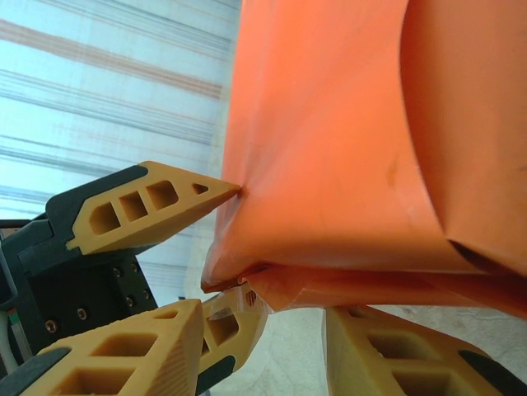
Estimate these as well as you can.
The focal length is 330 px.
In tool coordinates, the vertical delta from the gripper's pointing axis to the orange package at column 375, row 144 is 5.6 cm up.
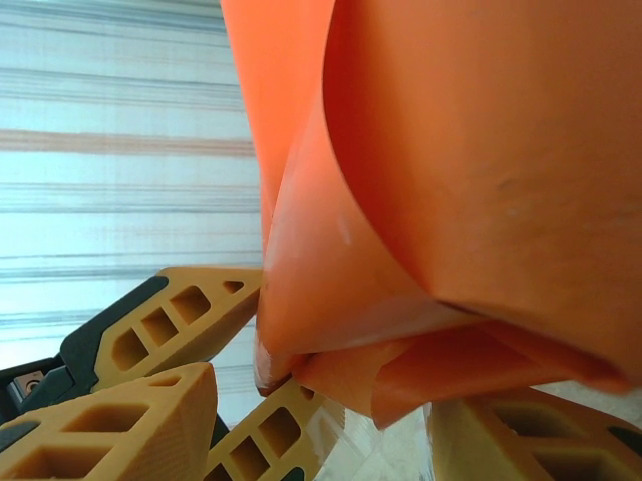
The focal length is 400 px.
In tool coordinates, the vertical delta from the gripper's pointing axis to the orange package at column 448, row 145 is 6.3 cm up.
